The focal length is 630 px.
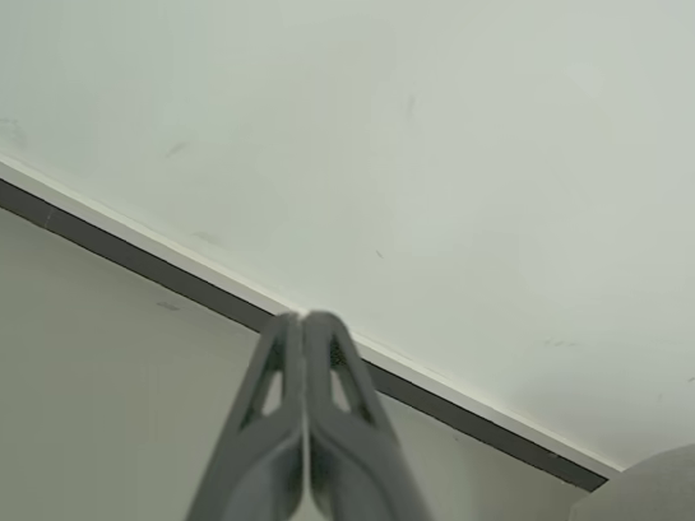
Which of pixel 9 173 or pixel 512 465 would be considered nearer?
pixel 9 173

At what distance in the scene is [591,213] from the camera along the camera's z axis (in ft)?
2.461

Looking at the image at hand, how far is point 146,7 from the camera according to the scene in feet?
2.054

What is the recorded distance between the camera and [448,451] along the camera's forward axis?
89.1 cm

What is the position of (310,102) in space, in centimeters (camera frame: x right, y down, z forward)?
(-4.1, -17.1, 68.0)

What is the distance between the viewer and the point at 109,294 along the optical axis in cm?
74.5

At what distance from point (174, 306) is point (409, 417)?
14.58 inches

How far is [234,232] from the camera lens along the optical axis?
0.770 metres

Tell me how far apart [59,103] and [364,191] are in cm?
36.3

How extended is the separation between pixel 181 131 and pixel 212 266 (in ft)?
0.596

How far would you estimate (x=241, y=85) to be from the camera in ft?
2.201

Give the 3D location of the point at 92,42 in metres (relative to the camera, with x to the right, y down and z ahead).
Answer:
(-0.272, -0.233, 0.645)

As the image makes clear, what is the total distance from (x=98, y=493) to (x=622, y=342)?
0.677 meters

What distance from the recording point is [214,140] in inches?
27.74

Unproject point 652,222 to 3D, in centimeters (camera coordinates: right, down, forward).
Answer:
(35.5, -4.4, 75.7)

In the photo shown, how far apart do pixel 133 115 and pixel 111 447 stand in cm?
36.5

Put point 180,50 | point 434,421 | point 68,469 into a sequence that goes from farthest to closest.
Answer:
1. point 434,421
2. point 180,50
3. point 68,469

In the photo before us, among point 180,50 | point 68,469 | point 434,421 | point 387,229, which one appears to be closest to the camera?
point 68,469

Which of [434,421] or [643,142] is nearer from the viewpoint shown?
[643,142]

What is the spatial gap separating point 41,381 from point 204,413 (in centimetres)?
18.3

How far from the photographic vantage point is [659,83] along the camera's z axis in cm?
66.9

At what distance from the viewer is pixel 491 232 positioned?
766 mm
